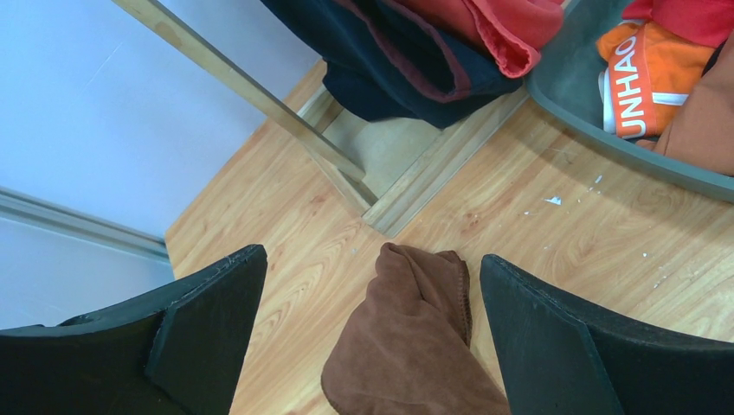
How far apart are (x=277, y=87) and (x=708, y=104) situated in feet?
1.93

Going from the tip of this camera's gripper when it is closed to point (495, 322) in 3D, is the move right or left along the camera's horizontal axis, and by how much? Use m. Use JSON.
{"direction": "right", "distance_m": 0.043}

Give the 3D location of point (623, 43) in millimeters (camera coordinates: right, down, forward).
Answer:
(232, -156, 342)

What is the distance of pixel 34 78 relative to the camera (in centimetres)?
48.3

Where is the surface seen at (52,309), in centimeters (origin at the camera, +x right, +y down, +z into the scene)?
(-41.1, 12.6, 47.2)

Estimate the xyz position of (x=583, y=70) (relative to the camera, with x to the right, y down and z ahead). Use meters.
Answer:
(0.218, -0.146, 0.385)

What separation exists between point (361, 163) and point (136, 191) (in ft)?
1.36

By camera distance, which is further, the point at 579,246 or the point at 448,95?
the point at 579,246

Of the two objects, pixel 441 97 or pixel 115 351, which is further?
pixel 441 97

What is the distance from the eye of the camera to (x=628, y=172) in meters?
0.34

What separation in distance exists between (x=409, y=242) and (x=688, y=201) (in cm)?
25.5

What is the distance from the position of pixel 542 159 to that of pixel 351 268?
0.25 meters

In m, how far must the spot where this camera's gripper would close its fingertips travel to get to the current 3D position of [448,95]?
0.15

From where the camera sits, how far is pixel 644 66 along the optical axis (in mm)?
324

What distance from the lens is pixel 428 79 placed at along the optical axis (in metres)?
0.26

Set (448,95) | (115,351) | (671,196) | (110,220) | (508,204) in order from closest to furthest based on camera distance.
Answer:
(115,351)
(448,95)
(671,196)
(508,204)
(110,220)

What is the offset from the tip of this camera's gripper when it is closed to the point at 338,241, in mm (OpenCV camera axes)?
(-45, 21, 335)

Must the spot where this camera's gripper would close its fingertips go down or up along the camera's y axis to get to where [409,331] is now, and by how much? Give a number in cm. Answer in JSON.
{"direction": "down", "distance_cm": 8.9}

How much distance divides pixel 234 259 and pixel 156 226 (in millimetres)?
679

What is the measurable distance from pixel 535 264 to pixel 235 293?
0.999ft

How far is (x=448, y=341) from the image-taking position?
331 mm

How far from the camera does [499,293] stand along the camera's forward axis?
0.410ft

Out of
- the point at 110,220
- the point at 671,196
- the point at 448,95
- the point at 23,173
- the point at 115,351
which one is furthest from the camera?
the point at 110,220

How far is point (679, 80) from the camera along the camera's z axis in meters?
0.32

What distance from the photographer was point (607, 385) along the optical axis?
67mm

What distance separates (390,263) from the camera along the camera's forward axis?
14.45 inches

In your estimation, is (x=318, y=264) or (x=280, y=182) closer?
(x=318, y=264)
